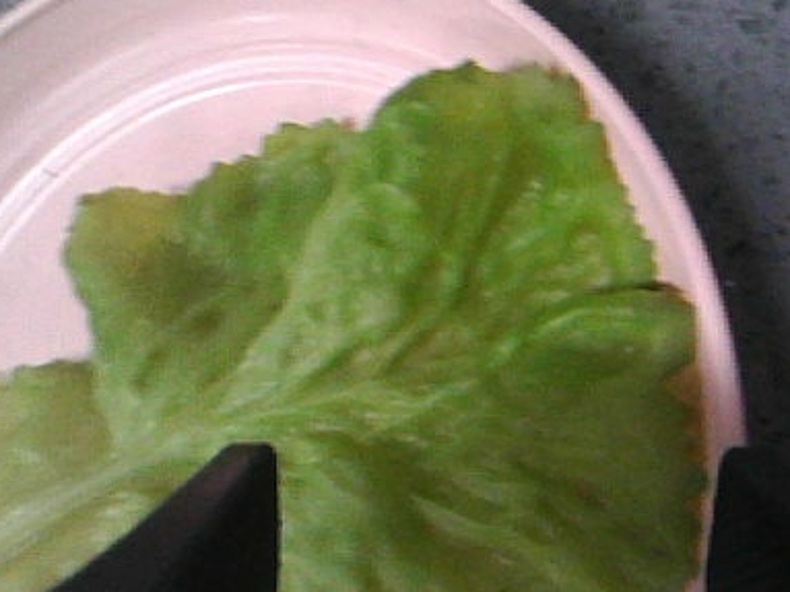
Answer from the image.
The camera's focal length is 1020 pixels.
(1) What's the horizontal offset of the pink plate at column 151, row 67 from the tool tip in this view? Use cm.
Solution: Left by 6.9 cm
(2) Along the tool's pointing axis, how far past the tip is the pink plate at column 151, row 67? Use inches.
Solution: Approximately 4.1 in
